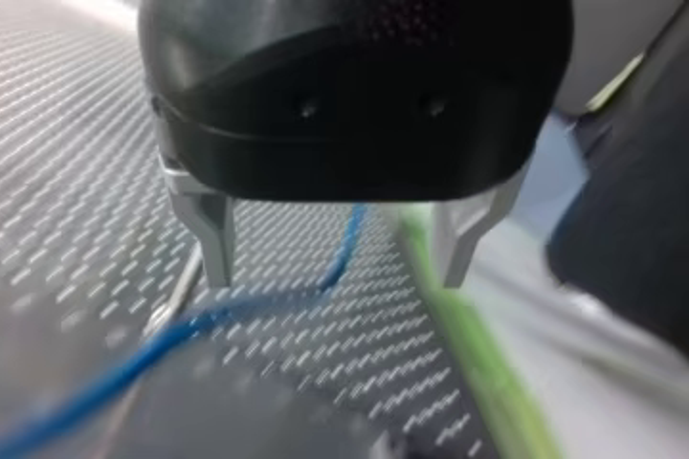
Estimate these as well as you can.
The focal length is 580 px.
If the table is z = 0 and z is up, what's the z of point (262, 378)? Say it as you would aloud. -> zero millimetres
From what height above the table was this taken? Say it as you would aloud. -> one hundred fifty-six millimetres
